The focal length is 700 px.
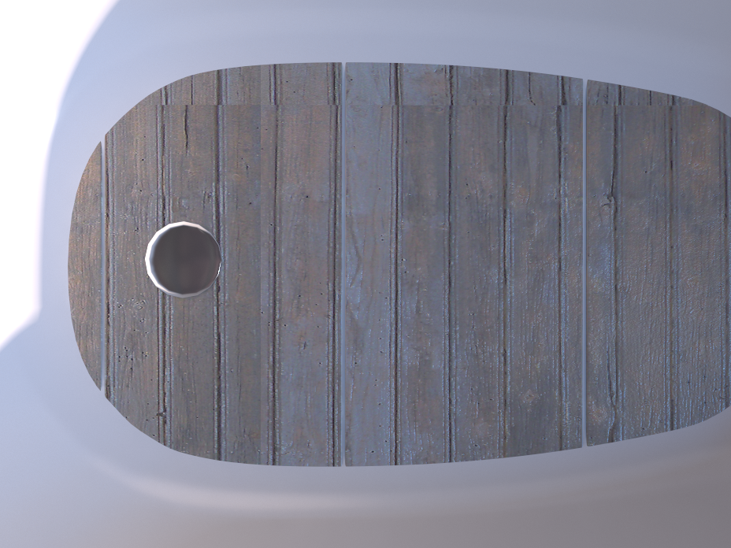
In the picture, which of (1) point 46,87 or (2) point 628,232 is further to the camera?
(2) point 628,232

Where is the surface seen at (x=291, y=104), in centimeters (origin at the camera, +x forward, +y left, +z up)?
(113, 12, 27)

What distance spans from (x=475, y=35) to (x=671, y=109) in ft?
1.12

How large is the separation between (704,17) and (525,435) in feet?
2.27

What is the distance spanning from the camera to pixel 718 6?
3.38 ft

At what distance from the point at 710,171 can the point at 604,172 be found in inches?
6.7

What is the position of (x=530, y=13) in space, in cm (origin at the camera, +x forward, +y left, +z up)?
(108, -25, 40)

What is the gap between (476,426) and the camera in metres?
1.13

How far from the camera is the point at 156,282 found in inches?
44.1

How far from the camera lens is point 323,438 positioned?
113 cm

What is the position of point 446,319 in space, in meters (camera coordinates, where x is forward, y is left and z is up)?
(1.13, -0.13, -0.07)

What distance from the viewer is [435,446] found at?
1131mm

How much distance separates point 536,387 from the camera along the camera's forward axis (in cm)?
114

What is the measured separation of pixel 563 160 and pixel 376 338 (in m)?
0.42

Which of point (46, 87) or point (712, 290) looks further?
point (712, 290)

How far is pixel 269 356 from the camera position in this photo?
1.13 metres

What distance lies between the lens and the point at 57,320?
1.11m

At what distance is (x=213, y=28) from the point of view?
1.10m

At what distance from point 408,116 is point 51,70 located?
21.8 inches

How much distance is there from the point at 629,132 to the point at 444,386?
508 millimetres
